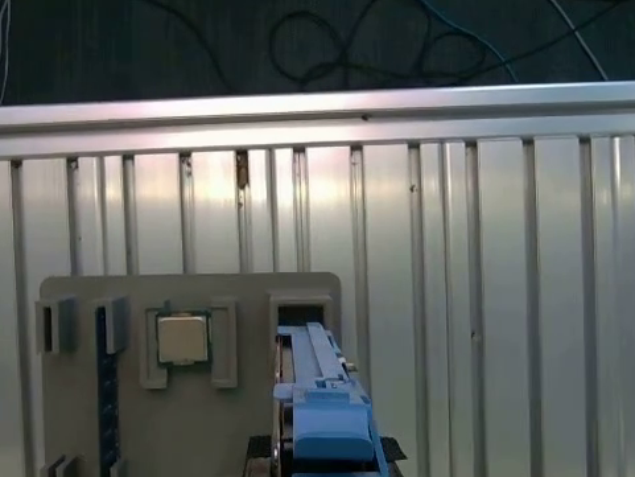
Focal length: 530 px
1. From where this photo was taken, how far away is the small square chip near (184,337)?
About 33.9 centimetres.
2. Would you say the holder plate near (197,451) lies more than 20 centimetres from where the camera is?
yes
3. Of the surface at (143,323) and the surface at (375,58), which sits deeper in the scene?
That's the surface at (375,58).
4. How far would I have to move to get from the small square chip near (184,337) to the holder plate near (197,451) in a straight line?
The distance is about 8.2 centimetres.
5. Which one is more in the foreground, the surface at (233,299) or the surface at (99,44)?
Going with the surface at (233,299).
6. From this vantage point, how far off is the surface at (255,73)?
It's 120.5 centimetres away.
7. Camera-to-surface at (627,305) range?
It's roughly 37.6 centimetres from the lens.
